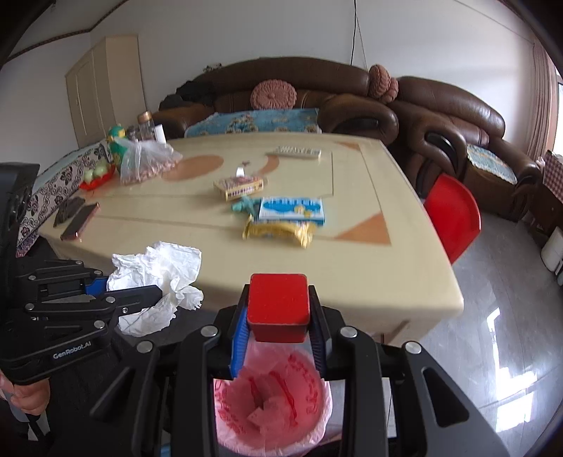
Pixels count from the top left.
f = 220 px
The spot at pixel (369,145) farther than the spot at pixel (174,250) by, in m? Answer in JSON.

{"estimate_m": 0.561}

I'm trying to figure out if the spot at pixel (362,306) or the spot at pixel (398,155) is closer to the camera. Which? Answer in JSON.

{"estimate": "spot at pixel (362,306)"}

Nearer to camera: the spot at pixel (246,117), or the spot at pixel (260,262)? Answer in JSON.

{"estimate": "spot at pixel (260,262)"}

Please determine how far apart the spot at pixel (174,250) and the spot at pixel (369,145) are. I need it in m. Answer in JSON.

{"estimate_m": 0.800}

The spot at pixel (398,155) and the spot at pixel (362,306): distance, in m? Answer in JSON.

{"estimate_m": 1.377}

